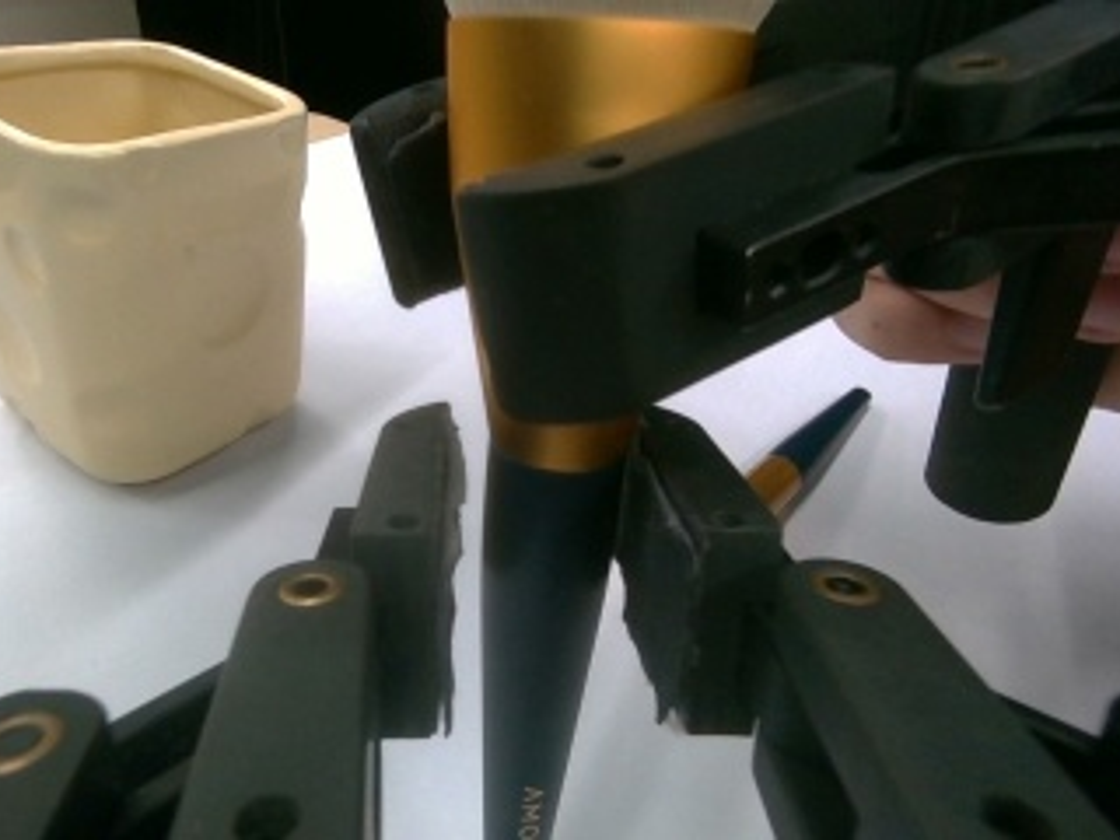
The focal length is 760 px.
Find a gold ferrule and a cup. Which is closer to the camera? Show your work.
Gold ferrule: pixel (558, 78), depth ~ 7.3 cm
Cup: pixel (113, 152), depth ~ 17.1 cm
Depths: 7.3 < 17.1
Closer: gold ferrule
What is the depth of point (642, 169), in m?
0.060
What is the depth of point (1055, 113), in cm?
6.6
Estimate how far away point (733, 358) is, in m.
0.074
